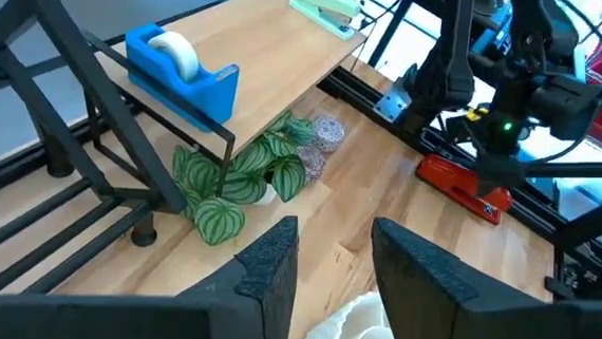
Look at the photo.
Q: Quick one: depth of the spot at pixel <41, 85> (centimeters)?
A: 34.1
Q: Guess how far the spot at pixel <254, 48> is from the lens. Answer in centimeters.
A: 47.8
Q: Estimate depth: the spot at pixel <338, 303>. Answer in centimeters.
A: 45.0
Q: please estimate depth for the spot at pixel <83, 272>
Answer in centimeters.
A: 37.6
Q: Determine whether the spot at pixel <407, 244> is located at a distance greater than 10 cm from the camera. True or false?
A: false
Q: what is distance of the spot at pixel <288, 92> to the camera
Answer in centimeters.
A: 44.1
